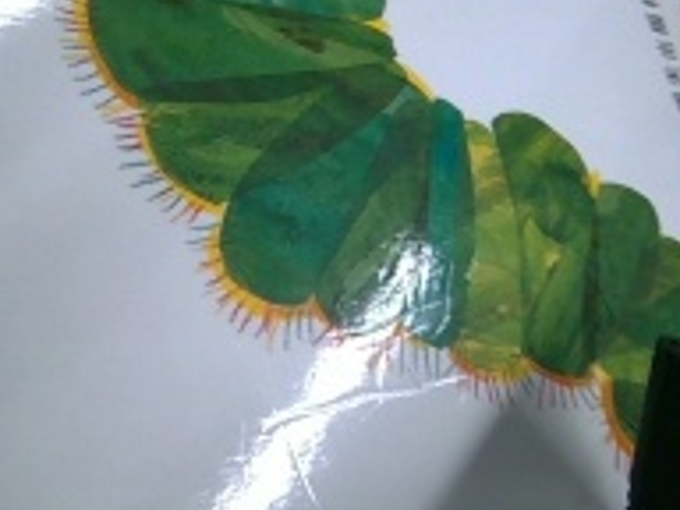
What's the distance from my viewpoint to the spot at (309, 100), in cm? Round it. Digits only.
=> 11
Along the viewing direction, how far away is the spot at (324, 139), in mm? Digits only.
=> 106
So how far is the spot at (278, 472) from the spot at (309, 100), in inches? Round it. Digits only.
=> 2
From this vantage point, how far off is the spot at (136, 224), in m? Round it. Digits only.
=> 0.09
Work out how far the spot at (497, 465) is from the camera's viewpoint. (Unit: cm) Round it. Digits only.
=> 10
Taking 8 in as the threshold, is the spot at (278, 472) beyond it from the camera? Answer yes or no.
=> No
